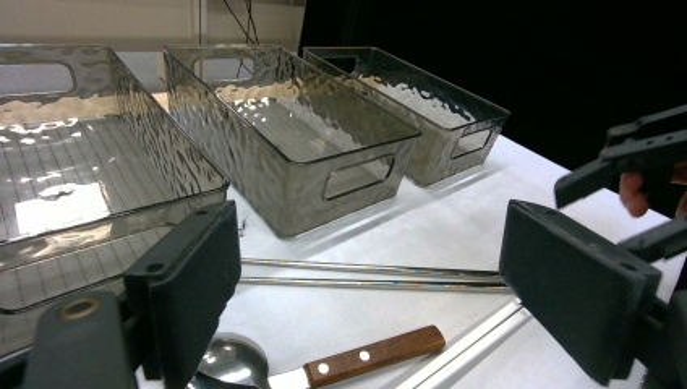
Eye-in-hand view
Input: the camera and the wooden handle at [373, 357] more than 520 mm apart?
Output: No
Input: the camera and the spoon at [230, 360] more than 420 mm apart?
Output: No
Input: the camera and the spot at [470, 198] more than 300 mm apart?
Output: Yes
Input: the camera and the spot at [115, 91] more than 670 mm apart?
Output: No
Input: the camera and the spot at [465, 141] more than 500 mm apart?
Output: No
